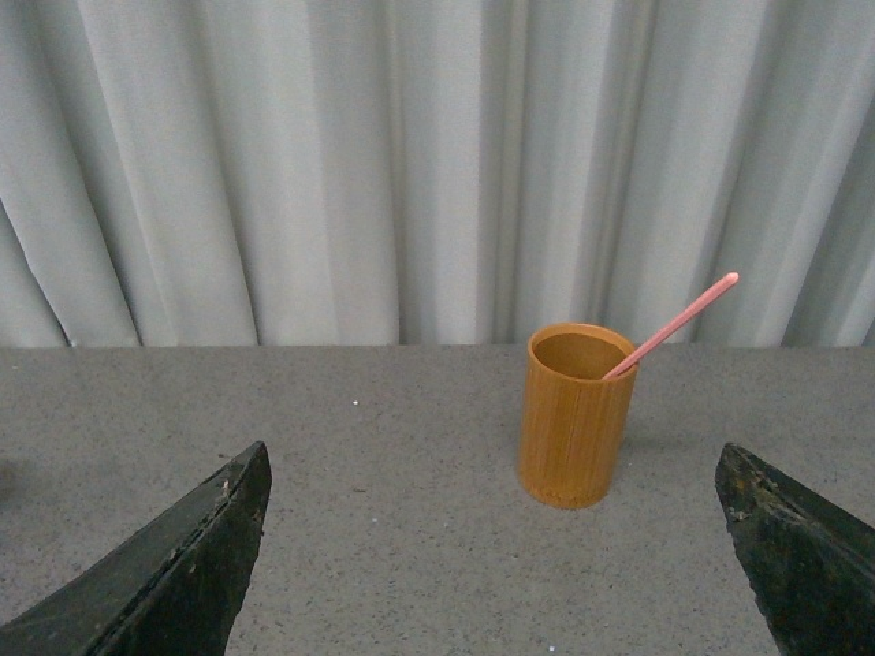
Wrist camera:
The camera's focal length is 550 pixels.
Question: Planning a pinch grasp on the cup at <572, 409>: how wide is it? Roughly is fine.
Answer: 7cm

